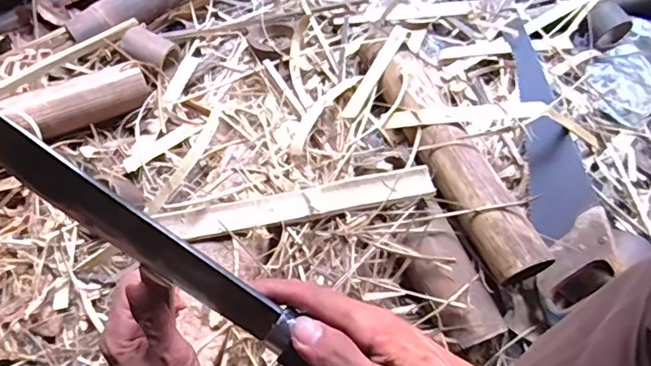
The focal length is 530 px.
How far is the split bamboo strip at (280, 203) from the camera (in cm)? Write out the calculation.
Edge pixels: (169, 230), (431, 179)
Physical span ≈ 36.5 cm
Span in pixels = sqrt((431 - 169)^2 + (230 - 179)^2) = 267 px
Distance from the camera = focal length * physical span / span in pixels = 530 * 36.5 / 267 = 72.5 cm
